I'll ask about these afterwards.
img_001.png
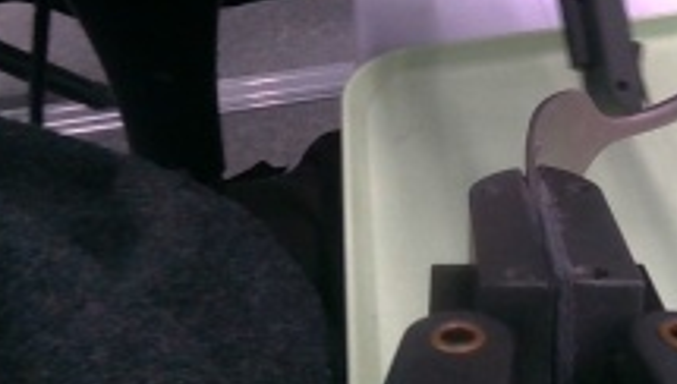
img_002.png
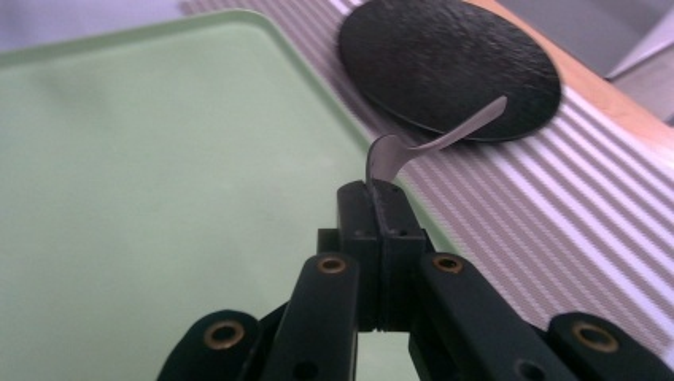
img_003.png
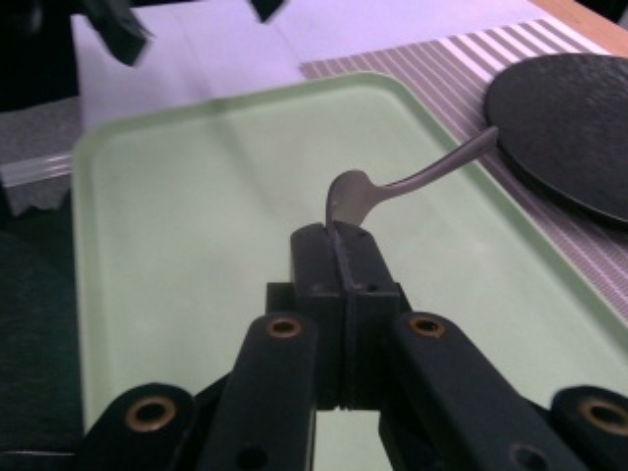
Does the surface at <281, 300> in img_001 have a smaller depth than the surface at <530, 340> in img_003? nope
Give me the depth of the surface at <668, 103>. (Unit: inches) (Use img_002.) ~62.6in
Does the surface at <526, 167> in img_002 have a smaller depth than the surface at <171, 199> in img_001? yep
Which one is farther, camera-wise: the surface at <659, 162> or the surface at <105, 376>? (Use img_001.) the surface at <659, 162>
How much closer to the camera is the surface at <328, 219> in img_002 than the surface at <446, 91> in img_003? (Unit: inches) 6.1in
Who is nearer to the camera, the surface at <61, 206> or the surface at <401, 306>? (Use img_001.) the surface at <401, 306>
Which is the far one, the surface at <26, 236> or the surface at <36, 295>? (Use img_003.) the surface at <26, 236>
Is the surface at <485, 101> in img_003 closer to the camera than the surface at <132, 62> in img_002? nope
